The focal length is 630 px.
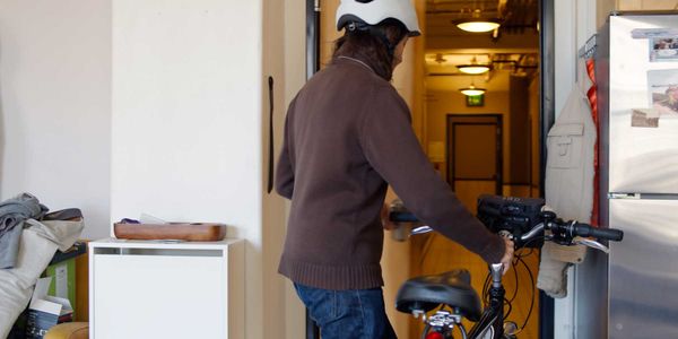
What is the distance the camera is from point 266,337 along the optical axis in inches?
107

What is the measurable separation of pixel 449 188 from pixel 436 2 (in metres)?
5.66

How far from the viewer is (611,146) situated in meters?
2.31

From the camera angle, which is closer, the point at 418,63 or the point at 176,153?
the point at 176,153

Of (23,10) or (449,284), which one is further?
(23,10)

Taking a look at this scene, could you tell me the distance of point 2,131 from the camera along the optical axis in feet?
11.7

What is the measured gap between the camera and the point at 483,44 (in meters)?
8.60

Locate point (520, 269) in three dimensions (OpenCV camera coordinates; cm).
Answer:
(199, 110, 686)

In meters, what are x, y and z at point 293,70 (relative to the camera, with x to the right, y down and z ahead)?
(-0.22, -0.48, 3.02)

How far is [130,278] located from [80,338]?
0.47 metres

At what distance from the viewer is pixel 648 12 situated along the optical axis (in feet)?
7.44

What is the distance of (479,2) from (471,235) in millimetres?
5647

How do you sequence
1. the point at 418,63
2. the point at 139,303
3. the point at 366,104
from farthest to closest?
the point at 418,63
the point at 139,303
the point at 366,104

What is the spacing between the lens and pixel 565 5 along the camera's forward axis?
114 inches

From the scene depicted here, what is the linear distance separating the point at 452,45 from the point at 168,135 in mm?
6541

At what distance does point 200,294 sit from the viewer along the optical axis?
236 cm

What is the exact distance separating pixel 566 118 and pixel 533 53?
256 inches

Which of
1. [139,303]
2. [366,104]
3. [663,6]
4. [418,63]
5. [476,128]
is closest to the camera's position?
[366,104]

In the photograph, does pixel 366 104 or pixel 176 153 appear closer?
pixel 366 104

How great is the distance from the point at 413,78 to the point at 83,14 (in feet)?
6.99

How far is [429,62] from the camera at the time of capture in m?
9.95

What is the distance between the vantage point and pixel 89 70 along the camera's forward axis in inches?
139

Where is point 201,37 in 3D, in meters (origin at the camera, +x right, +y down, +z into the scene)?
(-0.58, -0.56, 2.64)
